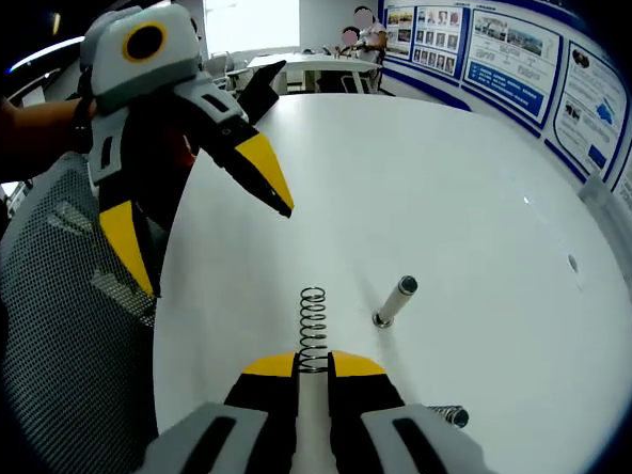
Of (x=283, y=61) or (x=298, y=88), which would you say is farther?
(x=298, y=88)

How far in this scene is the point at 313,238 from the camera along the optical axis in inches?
8.39

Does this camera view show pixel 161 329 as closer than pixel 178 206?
Yes

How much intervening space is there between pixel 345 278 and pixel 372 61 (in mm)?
2488

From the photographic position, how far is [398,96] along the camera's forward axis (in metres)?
3.171

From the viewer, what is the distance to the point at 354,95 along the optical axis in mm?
579

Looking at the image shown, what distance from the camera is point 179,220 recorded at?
0.231 meters

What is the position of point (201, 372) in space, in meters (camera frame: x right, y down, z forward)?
(-0.086, 0.100, 0.129)

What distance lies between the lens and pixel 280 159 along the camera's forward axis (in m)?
0.309

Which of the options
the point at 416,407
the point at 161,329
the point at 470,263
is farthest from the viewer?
the point at 470,263

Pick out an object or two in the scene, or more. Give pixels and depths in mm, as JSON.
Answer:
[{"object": "spring", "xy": [311, 325], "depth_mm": 159}]

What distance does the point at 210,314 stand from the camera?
0.161 m

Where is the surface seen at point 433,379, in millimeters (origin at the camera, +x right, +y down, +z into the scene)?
(89, 105, 127)

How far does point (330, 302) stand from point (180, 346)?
128 millimetres

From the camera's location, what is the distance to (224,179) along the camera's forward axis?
280 millimetres

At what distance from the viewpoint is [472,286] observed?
17.7cm

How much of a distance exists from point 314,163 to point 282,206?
0.201 m

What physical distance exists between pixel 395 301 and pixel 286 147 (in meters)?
0.288
